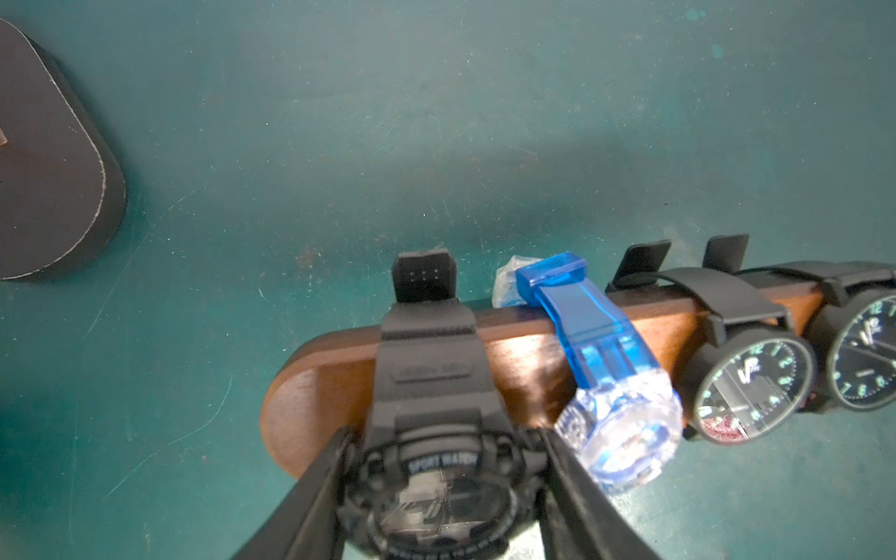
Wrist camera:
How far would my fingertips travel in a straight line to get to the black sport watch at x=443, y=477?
Close to 27 mm.

